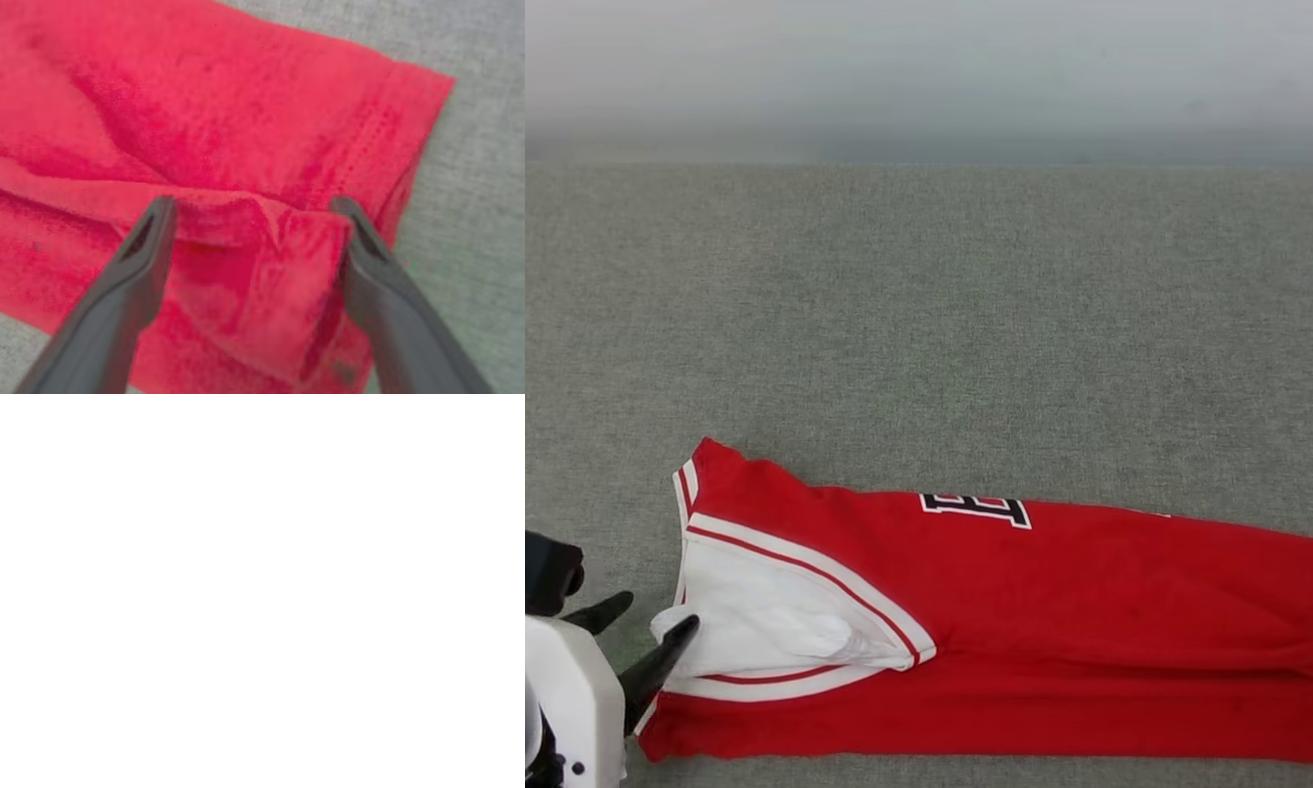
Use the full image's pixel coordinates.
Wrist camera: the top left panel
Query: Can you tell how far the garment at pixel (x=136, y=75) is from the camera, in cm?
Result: The distance between the lens and the garment at pixel (x=136, y=75) is 13.6 cm.
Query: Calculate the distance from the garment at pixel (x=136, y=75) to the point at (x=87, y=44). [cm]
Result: Between the garment at pixel (x=136, y=75) and the point at (x=87, y=44), the distance is 2.3 cm.
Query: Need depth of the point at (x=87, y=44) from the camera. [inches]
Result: From the lens, the point at (x=87, y=44) is about 5.5 in away.
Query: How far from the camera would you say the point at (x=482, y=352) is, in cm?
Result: Looking through the camera, the point at (x=482, y=352) is about 11.8 cm away.
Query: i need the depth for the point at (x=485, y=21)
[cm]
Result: Seen from the camera, the point at (x=485, y=21) lies at a depth of 12.9 cm.
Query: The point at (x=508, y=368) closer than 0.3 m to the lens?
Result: Yes.
